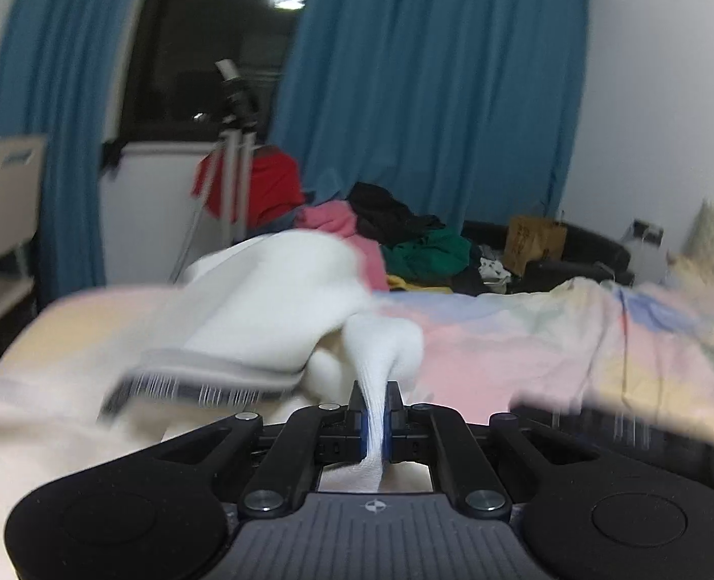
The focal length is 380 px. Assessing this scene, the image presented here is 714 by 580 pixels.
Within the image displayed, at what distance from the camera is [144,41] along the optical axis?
1.358m

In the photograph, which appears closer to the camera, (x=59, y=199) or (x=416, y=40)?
(x=59, y=199)

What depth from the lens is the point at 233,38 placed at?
1.465 meters

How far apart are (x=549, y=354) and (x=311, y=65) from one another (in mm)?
1510

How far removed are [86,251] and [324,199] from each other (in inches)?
46.21

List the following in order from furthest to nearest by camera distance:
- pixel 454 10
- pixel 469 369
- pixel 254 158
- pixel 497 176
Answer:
pixel 497 176
pixel 454 10
pixel 254 158
pixel 469 369

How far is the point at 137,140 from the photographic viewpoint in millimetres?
1511

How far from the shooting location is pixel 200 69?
1.494 metres

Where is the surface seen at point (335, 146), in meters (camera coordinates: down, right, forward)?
(-0.659, -0.101, 1.655)

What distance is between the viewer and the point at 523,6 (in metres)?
1.531

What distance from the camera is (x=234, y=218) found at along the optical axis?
1.344 m

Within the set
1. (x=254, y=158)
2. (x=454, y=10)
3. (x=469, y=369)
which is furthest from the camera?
(x=454, y=10)

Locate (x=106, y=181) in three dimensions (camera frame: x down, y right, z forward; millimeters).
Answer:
(-527, -1208, 1484)

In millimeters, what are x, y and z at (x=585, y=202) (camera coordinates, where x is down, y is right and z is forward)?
(-519, 1321, 1888)

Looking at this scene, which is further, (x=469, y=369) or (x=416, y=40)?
(x=416, y=40)

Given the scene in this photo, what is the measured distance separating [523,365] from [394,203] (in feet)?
3.900

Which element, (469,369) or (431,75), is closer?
(469,369)

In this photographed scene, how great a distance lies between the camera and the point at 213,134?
62.57 inches

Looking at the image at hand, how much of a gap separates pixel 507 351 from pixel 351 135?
138.5cm

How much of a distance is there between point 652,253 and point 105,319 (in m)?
2.004

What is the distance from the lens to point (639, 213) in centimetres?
149.0

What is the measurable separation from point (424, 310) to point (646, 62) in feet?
6.516

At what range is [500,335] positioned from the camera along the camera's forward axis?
0.620 metres
